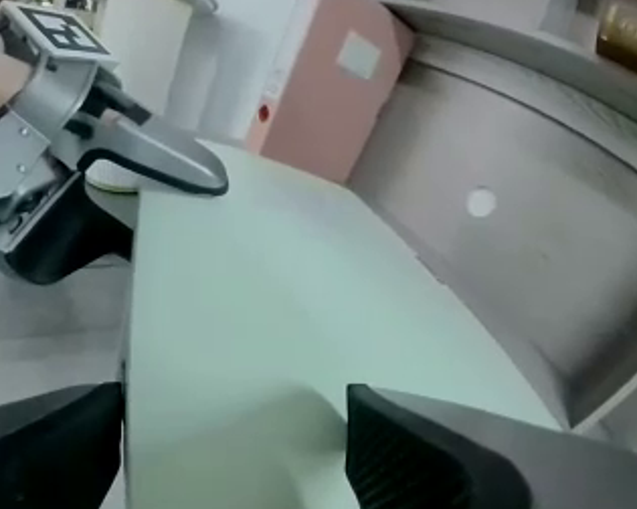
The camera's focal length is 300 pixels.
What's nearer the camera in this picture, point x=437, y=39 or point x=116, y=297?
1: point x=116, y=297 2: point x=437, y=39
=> 2
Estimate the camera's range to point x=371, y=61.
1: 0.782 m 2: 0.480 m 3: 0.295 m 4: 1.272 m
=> 2
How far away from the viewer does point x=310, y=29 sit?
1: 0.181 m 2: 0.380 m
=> 2
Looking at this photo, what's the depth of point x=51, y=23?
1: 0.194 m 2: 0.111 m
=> 2
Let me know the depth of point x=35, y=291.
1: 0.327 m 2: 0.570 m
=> 2
